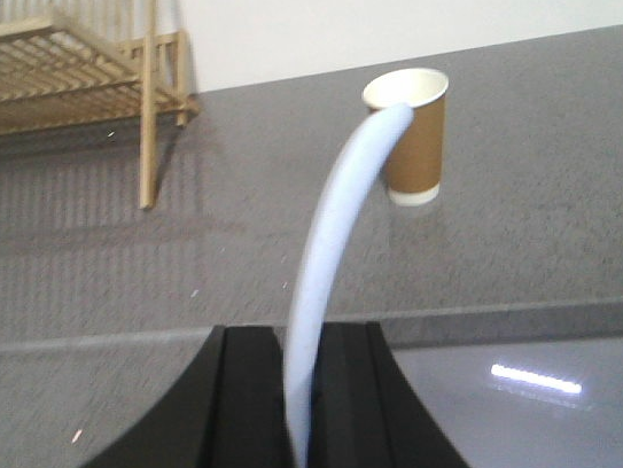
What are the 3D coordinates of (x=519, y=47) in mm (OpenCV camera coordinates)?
(341, -306, 931)

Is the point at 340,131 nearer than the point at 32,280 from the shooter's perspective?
No

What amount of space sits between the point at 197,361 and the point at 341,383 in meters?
0.026

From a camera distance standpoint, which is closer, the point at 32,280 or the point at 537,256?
the point at 537,256

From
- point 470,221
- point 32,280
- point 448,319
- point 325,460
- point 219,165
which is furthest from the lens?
point 219,165

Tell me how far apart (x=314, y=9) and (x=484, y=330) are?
65.2 cm

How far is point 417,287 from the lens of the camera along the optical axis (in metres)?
0.550

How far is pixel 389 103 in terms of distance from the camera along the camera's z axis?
640 mm

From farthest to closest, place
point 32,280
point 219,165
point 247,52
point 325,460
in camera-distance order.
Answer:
point 247,52, point 219,165, point 32,280, point 325,460

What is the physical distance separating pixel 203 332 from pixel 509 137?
456 mm

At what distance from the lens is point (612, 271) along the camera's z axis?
521 millimetres

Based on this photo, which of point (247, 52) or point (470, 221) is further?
point (247, 52)

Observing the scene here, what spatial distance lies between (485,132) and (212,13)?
0.525m

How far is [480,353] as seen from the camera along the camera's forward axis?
0.551 metres

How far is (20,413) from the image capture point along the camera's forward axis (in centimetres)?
52.2

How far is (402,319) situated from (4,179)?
0.733 metres

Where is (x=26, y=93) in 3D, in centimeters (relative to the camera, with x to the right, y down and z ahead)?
(-41.0, -20.3, 80.2)

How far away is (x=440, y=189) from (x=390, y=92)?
128 mm

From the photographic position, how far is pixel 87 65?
74.2 centimetres

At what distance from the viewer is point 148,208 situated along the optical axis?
0.762 m

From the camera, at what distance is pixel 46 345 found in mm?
587

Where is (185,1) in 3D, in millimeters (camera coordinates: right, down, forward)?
(-218, -403, 965)

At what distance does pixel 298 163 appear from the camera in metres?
0.777
